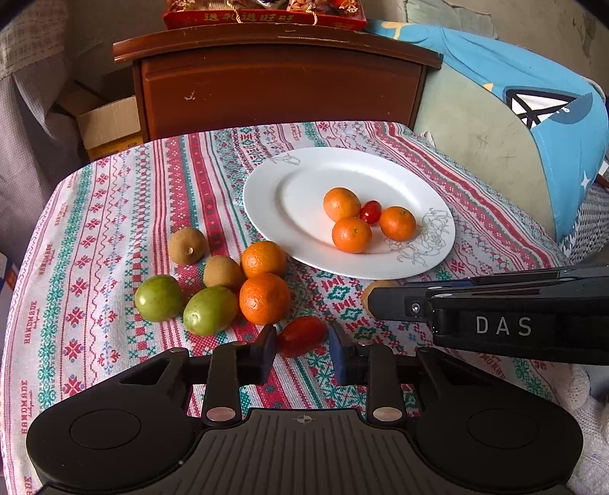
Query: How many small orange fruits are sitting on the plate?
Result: There are three orange fruits on the plate.
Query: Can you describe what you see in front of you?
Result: My black gripper is reaching over a table with a patterned cloth, where assorted small fruits lie beside and on a white plate.
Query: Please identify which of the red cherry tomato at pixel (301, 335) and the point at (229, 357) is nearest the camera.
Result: the point at (229, 357)
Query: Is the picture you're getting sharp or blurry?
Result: Mostly sharp
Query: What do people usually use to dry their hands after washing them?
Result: A towel
